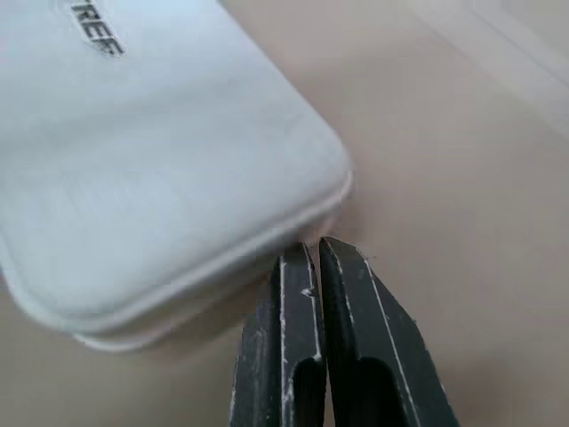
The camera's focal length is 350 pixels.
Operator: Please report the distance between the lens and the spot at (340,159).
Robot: 9.9 cm.
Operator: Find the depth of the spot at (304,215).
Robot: 8.8 cm.
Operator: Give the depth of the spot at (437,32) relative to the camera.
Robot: 16.4 cm.
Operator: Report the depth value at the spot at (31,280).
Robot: 7.5 cm.
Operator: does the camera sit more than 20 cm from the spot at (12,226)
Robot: No.
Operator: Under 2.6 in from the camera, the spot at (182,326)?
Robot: No.
